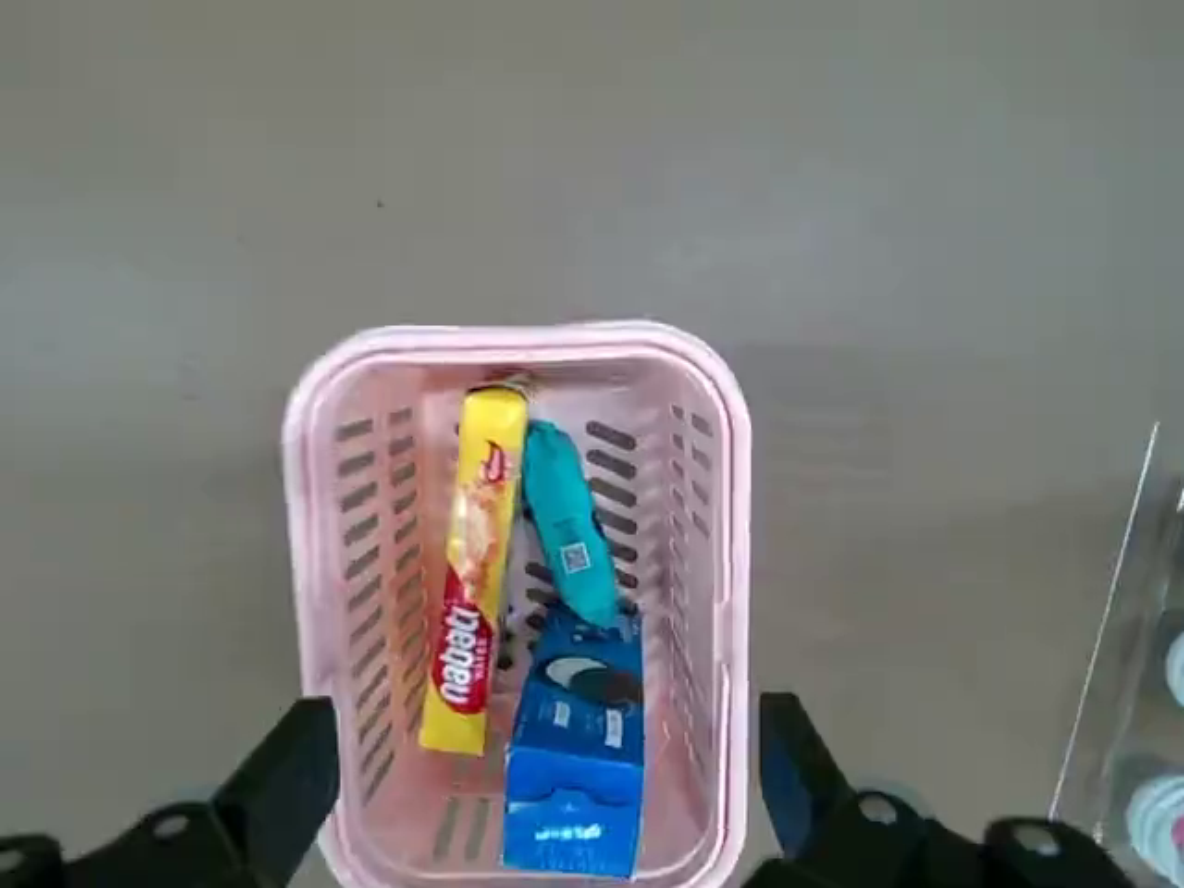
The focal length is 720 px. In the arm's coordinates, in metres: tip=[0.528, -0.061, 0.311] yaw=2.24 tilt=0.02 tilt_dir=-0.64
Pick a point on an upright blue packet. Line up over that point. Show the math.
Upright blue packet: pixel (572, 757)
Spot straight below the gripper: (589, 486)
Error right in the image ≈ -0.005 m
Error up in the image ≈ -0.092 m
Image right, in the arm's axes = (cos(yaw), sin(yaw)) = (cos(2.24), sin(2.24)) = (-0.620, 0.784)
Image up, in the arm's axes = (-sin(yaw), cos(yaw)) = (-0.784, -0.620)
Move = error right * image right + error up * image up = -0.005 * (-0.620, 0.784) + (-0.092) * (-0.784, -0.620) = (0.075, 0.053) m
New position = tip + move = (0.528, -0.061) + (0.075, 0.053) = (0.603, -0.008) m
Distance to move = sqrt(0.075^2 + 0.053^2) = 0.092 m
Lined up already (within 0.02 m)? 0.092 >= 0.02, so no
